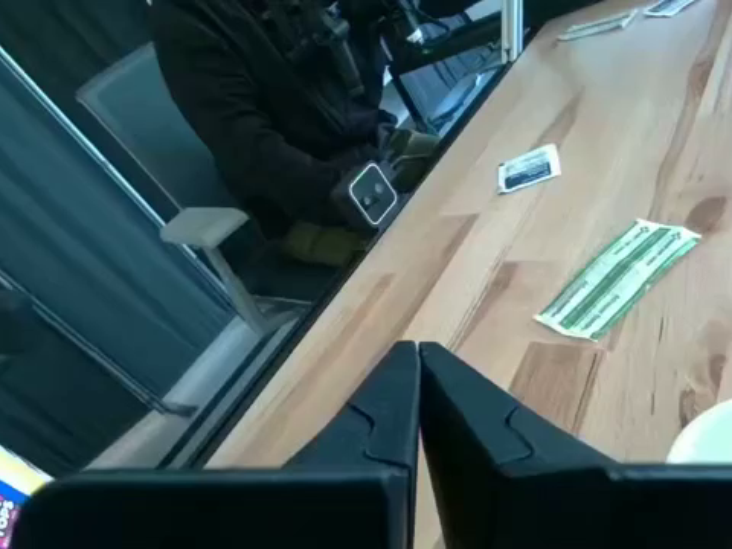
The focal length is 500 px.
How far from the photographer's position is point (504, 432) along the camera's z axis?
0.07 m

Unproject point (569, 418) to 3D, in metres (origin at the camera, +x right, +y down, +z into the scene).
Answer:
(0.092, 0.065, 0.222)

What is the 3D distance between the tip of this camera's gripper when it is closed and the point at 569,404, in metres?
0.15

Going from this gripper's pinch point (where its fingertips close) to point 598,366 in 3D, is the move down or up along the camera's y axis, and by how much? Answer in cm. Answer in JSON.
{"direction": "down", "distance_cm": 2.5}

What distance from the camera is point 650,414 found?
0.20 metres

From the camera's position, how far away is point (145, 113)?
0.88m

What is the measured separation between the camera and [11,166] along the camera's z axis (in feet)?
4.00

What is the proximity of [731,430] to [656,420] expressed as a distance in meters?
0.10

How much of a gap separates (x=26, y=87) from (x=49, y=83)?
0.05 metres

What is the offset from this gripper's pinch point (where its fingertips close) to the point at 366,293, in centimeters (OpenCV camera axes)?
(-1.2, -0.4, 28.1)

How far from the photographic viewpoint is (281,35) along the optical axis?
722mm

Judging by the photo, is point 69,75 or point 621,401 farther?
point 69,75

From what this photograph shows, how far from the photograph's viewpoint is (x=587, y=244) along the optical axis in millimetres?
300

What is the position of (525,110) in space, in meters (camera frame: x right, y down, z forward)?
(0.159, -0.163, 0.489)

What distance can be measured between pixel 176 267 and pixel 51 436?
53.9cm

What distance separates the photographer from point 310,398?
33.0 centimetres

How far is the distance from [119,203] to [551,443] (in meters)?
1.48

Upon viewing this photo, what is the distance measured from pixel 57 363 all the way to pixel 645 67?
1419mm

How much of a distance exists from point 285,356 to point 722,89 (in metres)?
0.37

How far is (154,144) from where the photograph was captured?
887 millimetres

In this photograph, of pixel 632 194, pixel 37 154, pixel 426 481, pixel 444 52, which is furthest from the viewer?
pixel 37 154

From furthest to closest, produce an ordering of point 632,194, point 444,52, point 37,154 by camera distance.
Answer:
point 37,154, point 444,52, point 632,194

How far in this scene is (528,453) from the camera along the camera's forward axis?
0.197ft

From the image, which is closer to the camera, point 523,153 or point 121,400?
point 523,153

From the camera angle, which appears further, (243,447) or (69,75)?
(69,75)

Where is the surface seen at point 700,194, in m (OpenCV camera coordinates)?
(0.194, -0.046, 0.282)

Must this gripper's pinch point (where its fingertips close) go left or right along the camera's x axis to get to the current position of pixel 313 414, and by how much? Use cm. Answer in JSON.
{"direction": "left", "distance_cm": 4.6}
